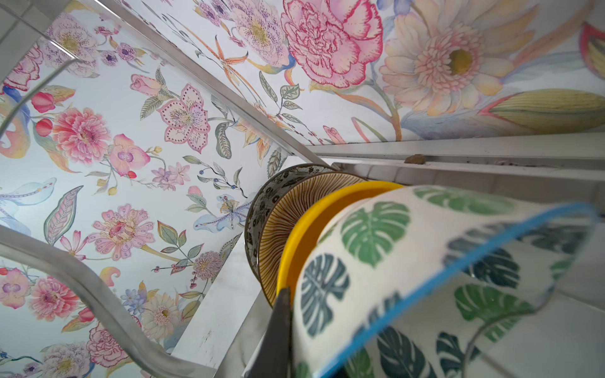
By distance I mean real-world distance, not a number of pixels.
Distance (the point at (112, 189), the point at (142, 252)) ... 186 mm
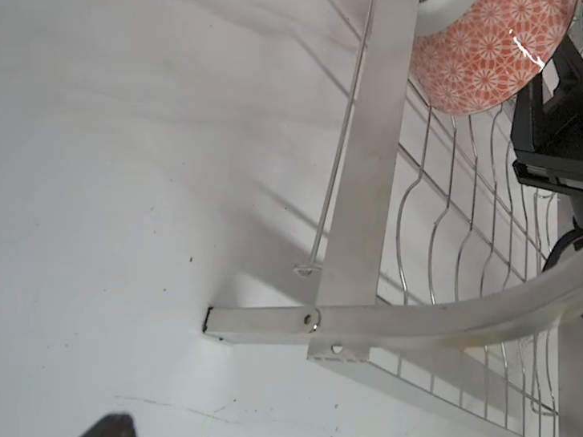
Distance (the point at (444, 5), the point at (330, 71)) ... 81 mm
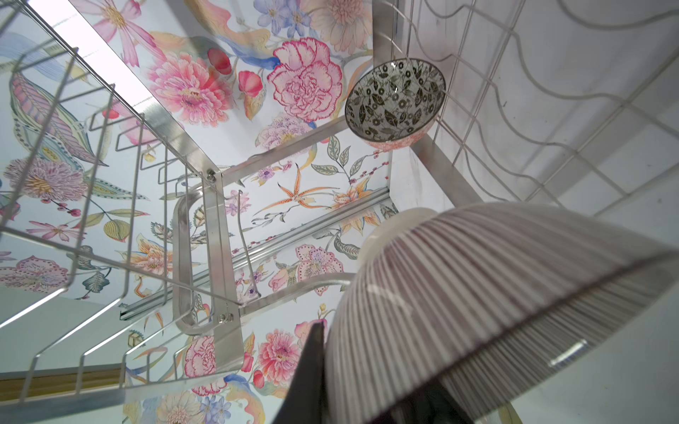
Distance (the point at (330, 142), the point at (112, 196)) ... 443 mm
